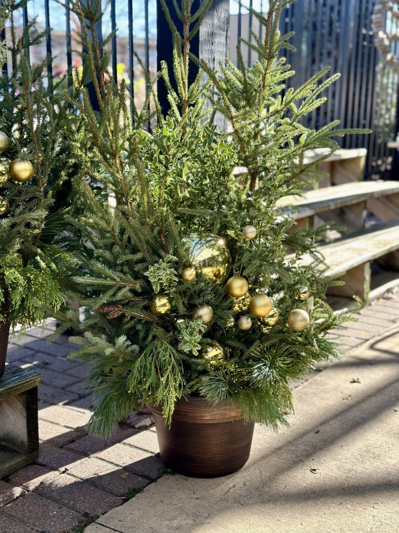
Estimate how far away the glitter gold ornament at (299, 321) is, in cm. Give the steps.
Opposite edges: (286, 320), (309, 320)
True span ≈ 8.6 cm
Span in pixels = 309 - 286 = 23 px
Focal length ≈ 570 px
Distance from the camera = focal length · true span / span in pixels = 570 · 8.6 / 23 = 213.1 cm
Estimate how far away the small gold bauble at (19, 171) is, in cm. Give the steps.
Opposite edges: (8, 170), (33, 170)
True span ≈ 8.8 cm
Span in pixels = 33 - 8 = 25 px
Distance from the camera = focal length · true span / span in pixels = 570 · 8.8 / 25 = 200.6 cm
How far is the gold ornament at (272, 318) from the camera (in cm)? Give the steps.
Opposite edges: (277, 310), (266, 323)
True span ≈ 6.6 cm
Span in pixels = √((277 - 266)² + (323 - 310)²) = 17 px
Distance from the camera = focal length · true span / span in pixels = 570 · 6.6 / 17 = 221.3 cm
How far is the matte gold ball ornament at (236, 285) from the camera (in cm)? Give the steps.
Opposite edges: (237, 275), (237, 298)
True span ≈ 8.5 cm
Span in pixels = 298 - 275 = 23 px
Distance from the camera = focal length · true span / span in pixels = 570 · 8.5 / 23 = 210.7 cm
